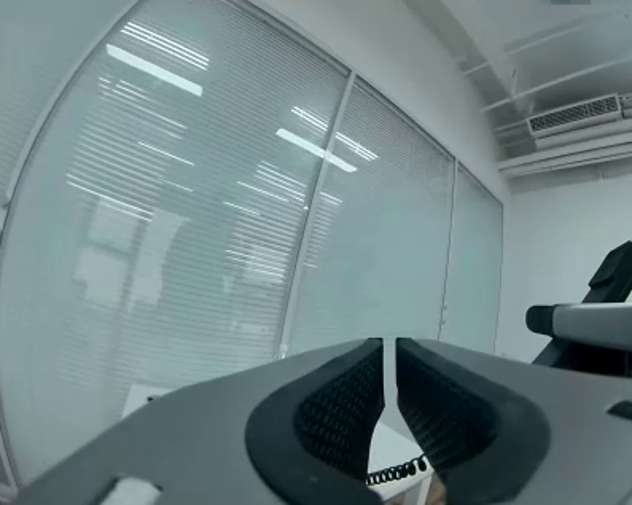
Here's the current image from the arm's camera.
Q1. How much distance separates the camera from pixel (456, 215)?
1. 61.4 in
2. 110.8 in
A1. 1

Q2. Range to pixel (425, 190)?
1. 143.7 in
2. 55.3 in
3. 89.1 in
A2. 2

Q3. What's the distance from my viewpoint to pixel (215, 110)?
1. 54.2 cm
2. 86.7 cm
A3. 2

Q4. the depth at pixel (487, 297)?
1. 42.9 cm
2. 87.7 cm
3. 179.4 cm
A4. 3

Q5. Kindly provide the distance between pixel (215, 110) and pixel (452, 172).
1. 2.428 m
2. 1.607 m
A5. 2

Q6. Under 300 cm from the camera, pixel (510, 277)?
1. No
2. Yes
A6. 2

